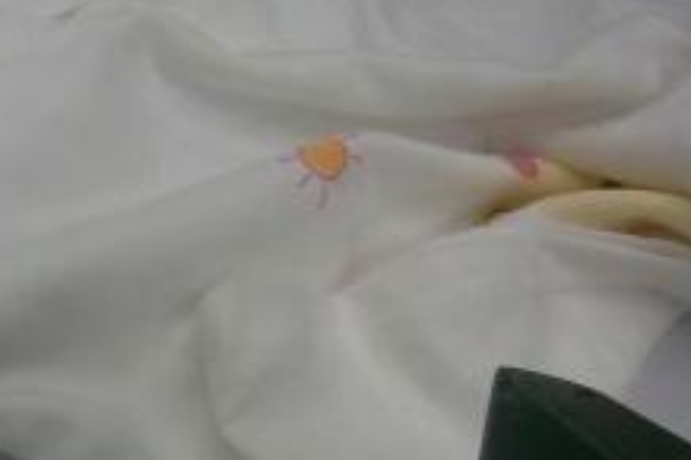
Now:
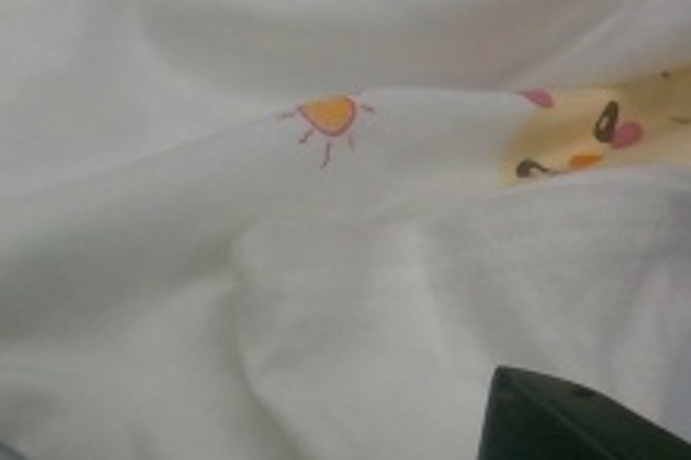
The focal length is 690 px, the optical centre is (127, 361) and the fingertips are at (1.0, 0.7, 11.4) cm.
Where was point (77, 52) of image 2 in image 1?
[92, 94]
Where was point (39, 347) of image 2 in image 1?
[55, 371]
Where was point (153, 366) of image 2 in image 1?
[160, 391]
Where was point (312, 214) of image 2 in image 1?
[308, 253]
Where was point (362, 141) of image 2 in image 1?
[353, 187]
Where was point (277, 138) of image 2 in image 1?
[277, 181]
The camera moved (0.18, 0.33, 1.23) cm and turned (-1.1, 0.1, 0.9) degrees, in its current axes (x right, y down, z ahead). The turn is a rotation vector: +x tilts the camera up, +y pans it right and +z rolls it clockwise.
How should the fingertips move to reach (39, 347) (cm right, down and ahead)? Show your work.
Same point in image 1: (55, 371)
Lens distortion: small
Without the rotation = (55, 371) rotated by (1.1, -0.1, -0.9) degrees = (54, 359)
Parallax in x = 54 - 39 = 15 px
Pixels from centre = 54 - 127 = -73 px
Depth = (focal length * move right - pixels from centre * move ahead) / parallax = (690 * 0.18 - (-73) * 1.23) / 15 = (124.2 - (-89.79)) / 15 = 213.99 / 15 = 14.3 cm
Right of the camera = (x - centre x) * depth / focal length = (39 - 127) * 14.3 / 690 = -1.8 cm
Down from the camera = (y - centre y) * depth / focal length = (347 - 361) * 14.3 / 690 = -0.3 cm
Offset = (right, down, depth) - fingertips = (-1.8, -0.3, 14.3) - (1.0, 0.7, 11.4) = (-2.8, -1.0, 2.9) cm
Would closing now pinch that exact spot? no
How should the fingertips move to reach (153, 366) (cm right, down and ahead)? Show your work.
Same point in image 1: (160, 391)
Lens distortion: small, but the point shifts too little to triangulate reliably
Estimated depth: about 15.5 cm
Right of the camera = (x - centre x) * depth / focal length = (153 - 127) * 15.5 / 690 = 0.6 cm
Down from the camera = (y - centre y) * depth / focal length = (366 - 361) * 15.5 / 690 = 0.1 cm
Offset = (right, down, depth) - fingertips = (0.6, 0.1, 15.5) - (1.0, 0.7, 11.4) = (-0.4, -0.6, 4.1) cm
Would closing now pinch that exact spot? no
